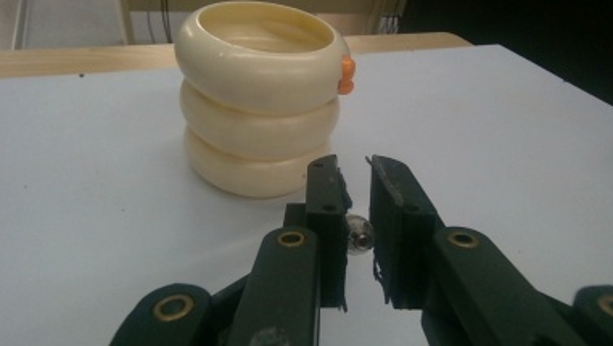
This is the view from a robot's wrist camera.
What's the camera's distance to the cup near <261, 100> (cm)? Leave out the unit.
18.2

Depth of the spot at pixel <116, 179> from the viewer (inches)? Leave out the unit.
9.0

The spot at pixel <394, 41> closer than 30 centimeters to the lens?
no

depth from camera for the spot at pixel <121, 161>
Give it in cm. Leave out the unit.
24.3

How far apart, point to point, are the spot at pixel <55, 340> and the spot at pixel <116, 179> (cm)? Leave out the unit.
10.4

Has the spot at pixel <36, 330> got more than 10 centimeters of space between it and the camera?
yes

